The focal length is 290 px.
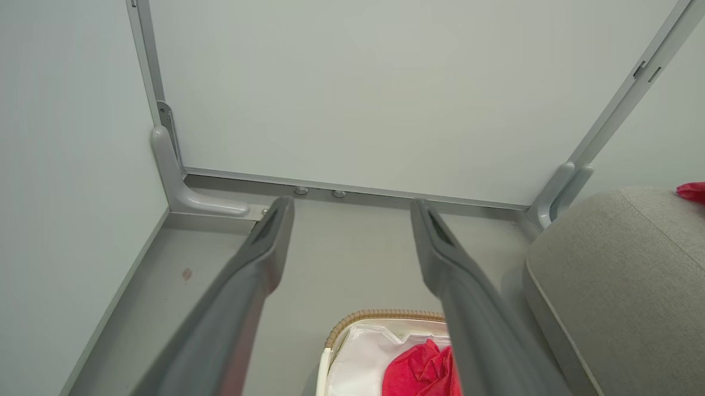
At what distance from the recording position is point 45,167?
0.882 feet

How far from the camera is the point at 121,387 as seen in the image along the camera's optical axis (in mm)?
404

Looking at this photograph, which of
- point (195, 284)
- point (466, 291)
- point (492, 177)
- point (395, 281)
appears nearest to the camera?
point (466, 291)

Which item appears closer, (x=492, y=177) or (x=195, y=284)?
(x=195, y=284)

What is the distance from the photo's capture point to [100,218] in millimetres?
365

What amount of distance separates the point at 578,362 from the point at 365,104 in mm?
595

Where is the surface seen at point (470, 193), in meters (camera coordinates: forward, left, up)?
(0.797, -0.322, 0.013)

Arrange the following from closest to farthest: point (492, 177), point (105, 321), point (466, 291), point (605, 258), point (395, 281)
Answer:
point (466, 291), point (105, 321), point (605, 258), point (395, 281), point (492, 177)

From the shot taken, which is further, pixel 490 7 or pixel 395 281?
pixel 395 281

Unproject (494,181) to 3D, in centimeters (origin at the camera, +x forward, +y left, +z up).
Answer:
(77.5, -37.7, 4.4)

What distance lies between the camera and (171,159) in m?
0.508

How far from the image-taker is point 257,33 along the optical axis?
1.633ft

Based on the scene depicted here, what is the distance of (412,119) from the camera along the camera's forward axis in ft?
2.095

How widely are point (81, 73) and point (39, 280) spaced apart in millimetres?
228

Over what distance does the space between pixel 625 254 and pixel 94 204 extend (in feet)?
2.437

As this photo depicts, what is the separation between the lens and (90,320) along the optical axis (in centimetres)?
36.5

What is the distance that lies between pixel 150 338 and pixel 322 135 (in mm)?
494

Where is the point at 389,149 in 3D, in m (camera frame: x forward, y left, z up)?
(0.684, -0.089, 0.115)

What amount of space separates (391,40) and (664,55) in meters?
0.602

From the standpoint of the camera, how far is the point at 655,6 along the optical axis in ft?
1.709

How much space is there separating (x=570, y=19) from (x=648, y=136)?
0.429 metres

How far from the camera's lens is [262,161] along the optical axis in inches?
26.62
